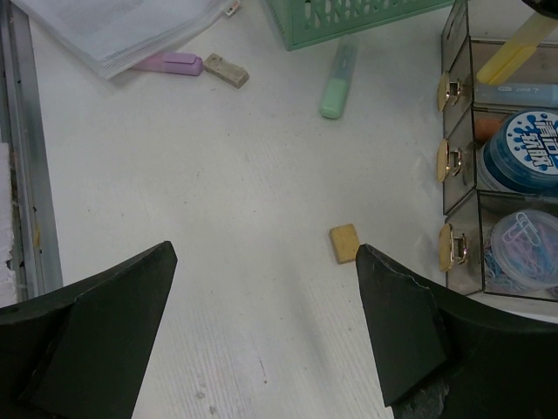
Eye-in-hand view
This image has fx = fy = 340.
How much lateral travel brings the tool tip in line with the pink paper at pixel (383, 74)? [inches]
I can't find the pink paper in this picture.
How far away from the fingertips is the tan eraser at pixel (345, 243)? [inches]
6.8 inches
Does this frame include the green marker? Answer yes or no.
Yes
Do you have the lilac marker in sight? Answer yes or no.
Yes
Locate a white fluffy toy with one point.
This image doesn't seem to have a white fluffy toy in it.
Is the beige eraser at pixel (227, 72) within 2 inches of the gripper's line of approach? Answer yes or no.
No
